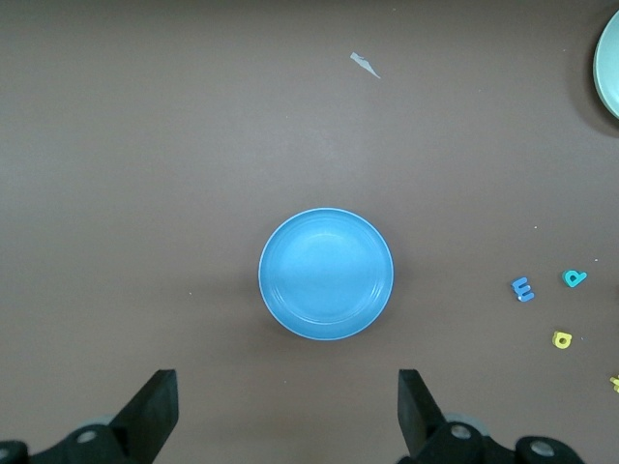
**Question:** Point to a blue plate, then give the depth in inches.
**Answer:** (327, 274), 22 in

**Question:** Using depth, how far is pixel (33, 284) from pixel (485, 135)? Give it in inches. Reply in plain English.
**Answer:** Best guess: 29 in.

